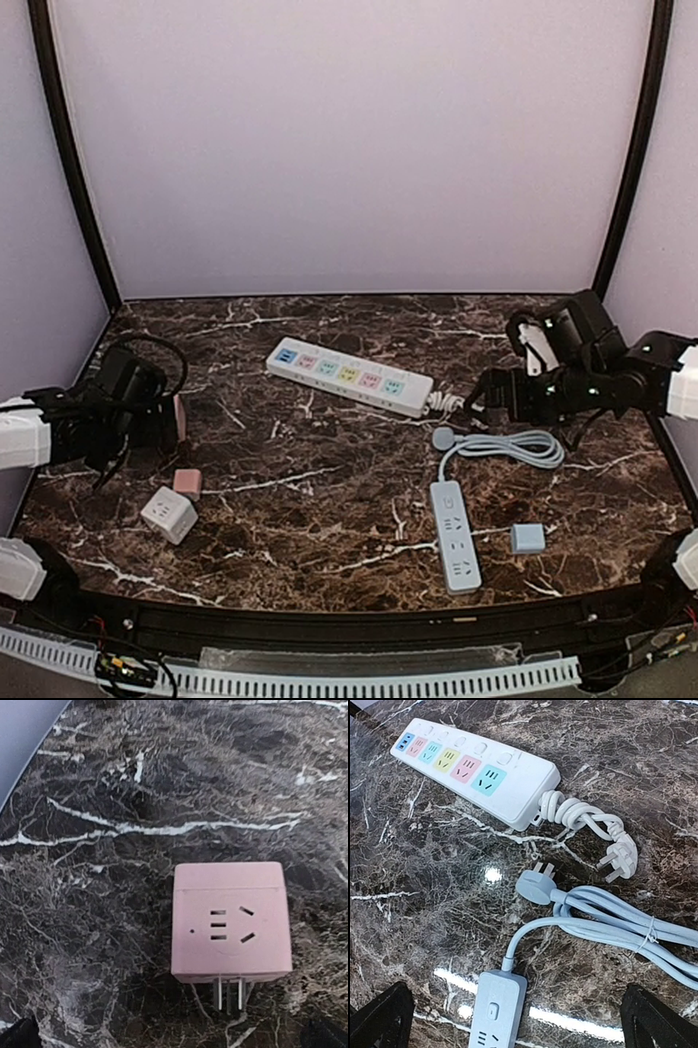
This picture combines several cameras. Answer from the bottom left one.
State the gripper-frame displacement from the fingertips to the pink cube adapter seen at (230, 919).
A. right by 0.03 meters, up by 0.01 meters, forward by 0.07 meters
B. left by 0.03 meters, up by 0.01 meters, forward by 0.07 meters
A
